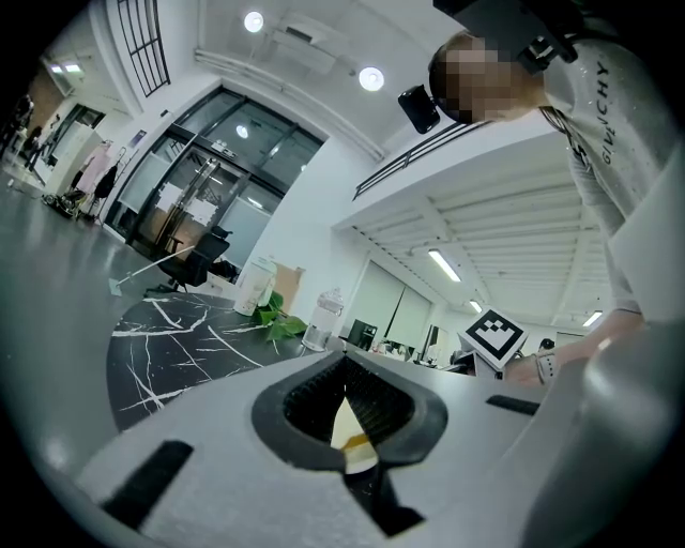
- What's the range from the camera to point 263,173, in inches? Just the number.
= 116
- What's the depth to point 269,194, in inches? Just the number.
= 123
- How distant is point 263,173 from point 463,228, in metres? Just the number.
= 3.96
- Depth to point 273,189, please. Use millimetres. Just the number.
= 3125
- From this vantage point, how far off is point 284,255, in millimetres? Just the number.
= 2999
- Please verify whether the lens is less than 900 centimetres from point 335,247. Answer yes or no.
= yes
